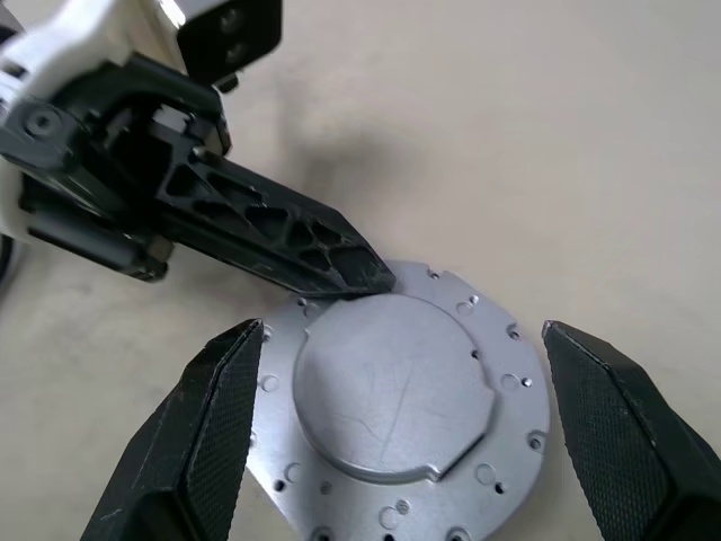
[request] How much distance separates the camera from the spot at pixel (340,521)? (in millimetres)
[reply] 103 millimetres
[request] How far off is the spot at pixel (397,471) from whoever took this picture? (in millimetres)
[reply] 104 millimetres
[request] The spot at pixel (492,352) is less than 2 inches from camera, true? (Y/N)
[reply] N
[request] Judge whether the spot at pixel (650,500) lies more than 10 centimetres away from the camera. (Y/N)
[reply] N
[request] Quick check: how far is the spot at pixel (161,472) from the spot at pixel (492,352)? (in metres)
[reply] 0.091 metres
